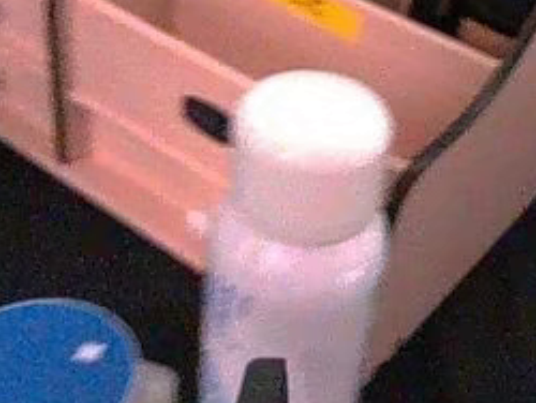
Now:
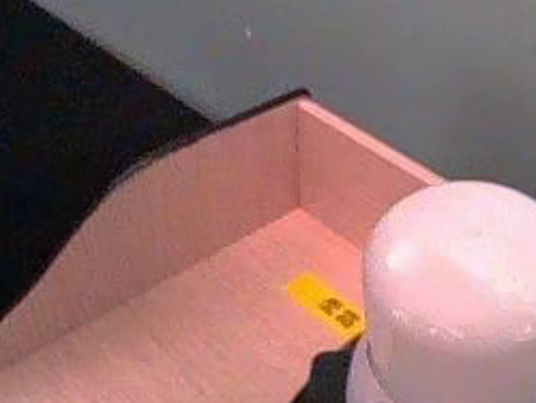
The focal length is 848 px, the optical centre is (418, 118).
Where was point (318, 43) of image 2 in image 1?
out of view
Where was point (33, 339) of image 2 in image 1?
out of view
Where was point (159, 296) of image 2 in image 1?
out of view
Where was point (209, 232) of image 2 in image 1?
out of view
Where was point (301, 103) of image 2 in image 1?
out of view
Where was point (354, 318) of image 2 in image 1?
out of view
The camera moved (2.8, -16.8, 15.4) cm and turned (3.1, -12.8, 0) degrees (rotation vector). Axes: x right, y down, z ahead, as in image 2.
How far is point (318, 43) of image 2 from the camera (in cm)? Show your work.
In image 1: out of view, so can't triangulate
Depth by eye ~ 47.4 cm
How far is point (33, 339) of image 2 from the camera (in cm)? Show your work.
In image 1: out of view, so can't triangulate
Depth by eye ~ 28.7 cm
